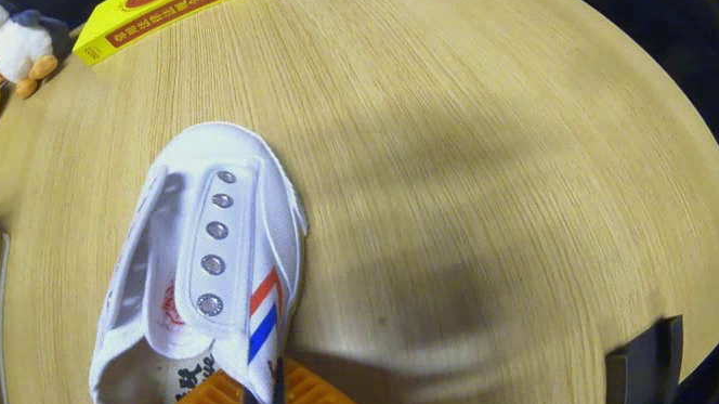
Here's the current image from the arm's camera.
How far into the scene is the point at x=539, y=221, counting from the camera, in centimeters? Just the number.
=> 18.5
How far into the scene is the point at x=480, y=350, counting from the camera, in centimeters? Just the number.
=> 16.2
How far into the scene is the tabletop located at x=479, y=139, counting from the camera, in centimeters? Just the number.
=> 21.0
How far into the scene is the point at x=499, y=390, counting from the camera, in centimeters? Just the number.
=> 15.1
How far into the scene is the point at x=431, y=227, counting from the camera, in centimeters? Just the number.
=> 19.0
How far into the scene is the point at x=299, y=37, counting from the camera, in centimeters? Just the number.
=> 27.6
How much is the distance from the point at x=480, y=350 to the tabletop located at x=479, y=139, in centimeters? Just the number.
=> 13.7
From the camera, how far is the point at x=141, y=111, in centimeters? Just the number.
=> 26.3
